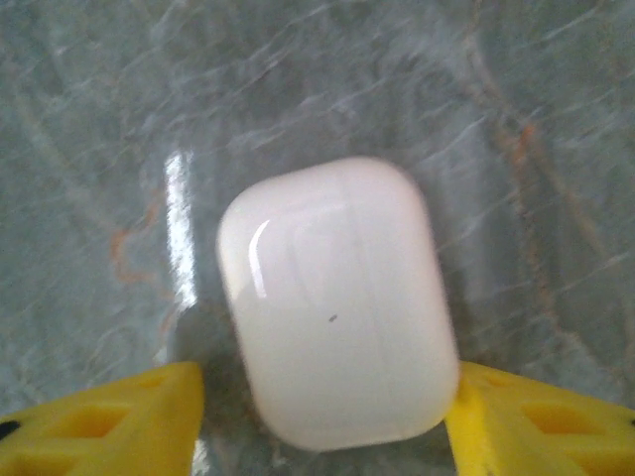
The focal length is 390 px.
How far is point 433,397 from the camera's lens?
77mm

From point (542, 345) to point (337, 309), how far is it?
0.053m

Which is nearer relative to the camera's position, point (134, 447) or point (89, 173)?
point (134, 447)

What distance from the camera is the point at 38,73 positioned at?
0.098m

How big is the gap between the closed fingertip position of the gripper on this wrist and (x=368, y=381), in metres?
0.020

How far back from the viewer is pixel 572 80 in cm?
8.9

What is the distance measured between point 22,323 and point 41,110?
2.20 inches

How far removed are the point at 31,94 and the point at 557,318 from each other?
0.142 meters

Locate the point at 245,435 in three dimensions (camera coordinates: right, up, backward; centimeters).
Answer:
(-1.9, -5.1, -9.9)

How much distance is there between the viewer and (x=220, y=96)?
0.095 m

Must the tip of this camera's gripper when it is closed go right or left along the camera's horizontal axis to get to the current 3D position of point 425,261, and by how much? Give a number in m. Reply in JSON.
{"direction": "right", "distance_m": 0.020}

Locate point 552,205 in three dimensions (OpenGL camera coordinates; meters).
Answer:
(0.054, 0.007, -0.090)

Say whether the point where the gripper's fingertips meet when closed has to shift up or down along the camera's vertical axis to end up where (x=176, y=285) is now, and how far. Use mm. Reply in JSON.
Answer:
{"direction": "up", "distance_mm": 22}

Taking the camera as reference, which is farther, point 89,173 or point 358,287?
point 89,173

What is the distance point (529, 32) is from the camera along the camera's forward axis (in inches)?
3.50

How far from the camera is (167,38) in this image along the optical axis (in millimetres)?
95

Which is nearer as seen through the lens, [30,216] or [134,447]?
[134,447]

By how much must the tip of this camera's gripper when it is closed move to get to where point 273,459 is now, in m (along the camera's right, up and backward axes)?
(-0.013, -0.022, -0.005)

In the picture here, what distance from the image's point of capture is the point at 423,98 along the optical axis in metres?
0.091

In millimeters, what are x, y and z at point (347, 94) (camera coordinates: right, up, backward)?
(6, 33, -93)

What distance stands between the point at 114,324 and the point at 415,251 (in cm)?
7.8

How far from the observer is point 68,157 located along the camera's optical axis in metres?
0.098

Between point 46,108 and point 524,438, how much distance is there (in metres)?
0.126

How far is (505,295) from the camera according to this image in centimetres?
9.2
